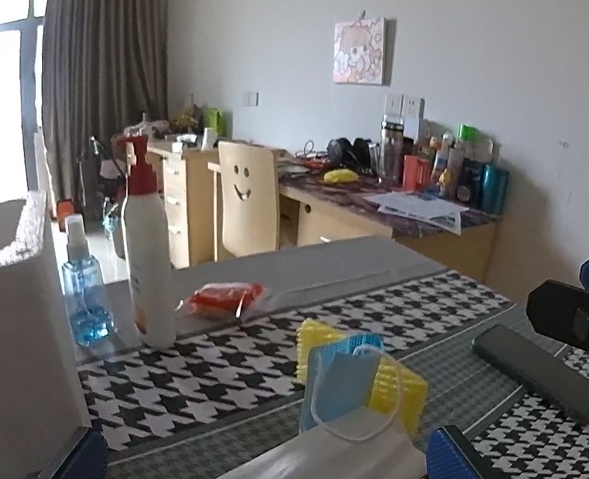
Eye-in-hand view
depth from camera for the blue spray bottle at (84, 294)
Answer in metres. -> It's 0.298 meters away.
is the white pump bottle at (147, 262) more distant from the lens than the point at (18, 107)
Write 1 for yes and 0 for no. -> 0
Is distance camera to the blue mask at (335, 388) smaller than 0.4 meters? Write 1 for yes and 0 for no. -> 1
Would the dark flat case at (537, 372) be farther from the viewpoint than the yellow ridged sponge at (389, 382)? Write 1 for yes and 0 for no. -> 1
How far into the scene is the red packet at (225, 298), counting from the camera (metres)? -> Maybe 0.370 meters.
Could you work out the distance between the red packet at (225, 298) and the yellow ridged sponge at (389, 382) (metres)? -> ~0.200 meters
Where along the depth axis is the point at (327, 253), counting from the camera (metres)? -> Roughly 0.563 meters from the viewpoint.
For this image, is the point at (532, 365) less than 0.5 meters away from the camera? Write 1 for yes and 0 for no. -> 1
